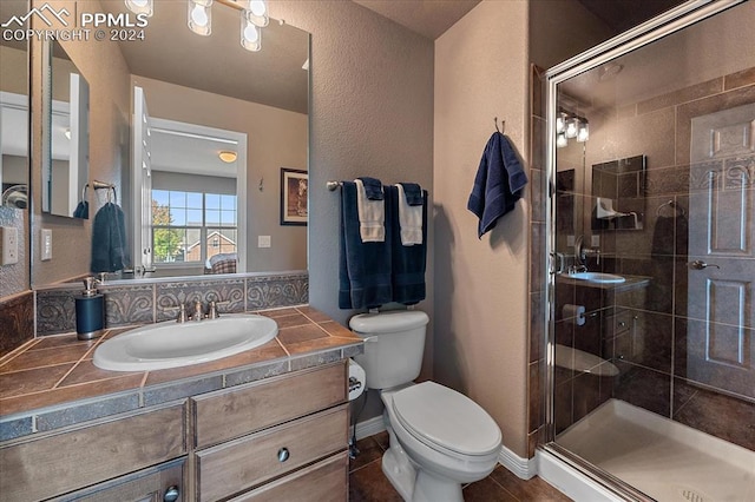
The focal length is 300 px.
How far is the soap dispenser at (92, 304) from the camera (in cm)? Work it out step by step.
Opposite edges: (89, 276), (91, 339)
Physical size ≈ 20.7 cm
Size in pixels = √((91 - 89)² + (339 - 276)²) = 63 px
Depth = focal length · physical size / size in pixels = 300 · 20.7 / 63 = 98.6 cm
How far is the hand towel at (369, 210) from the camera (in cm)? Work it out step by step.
Opposite edges: (361, 179), (368, 242)
Physical size ≈ 31.7 cm
Size in pixels = √((368 - 361)² + (242 - 179)²) = 63 px
Depth = focal length · physical size / size in pixels = 300 · 31.7 / 63 = 151.0 cm
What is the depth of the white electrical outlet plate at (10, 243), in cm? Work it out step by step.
Opposite edges: (9, 226), (9, 265)
Physical size ≈ 11.1 cm
Size in pixels = 265 - 226 = 39 px
Depth = focal length · physical size / size in pixels = 300 · 11.1 / 39 = 85.4 cm
